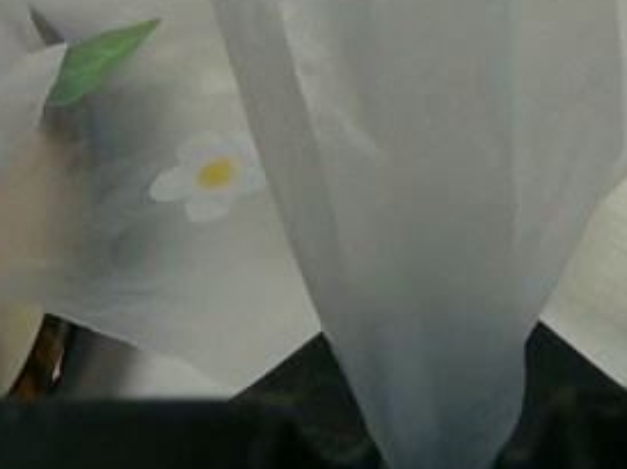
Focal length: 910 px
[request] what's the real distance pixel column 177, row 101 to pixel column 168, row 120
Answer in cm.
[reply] 0.7 centimetres
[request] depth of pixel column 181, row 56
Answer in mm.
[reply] About 324 millimetres.
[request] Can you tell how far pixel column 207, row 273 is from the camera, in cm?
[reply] Looks like 30.6 centimetres.
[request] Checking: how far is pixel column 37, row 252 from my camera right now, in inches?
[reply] About 13.6 inches.
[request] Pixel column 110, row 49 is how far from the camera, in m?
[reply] Roughly 0.328 metres.
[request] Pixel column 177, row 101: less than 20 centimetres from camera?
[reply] No.
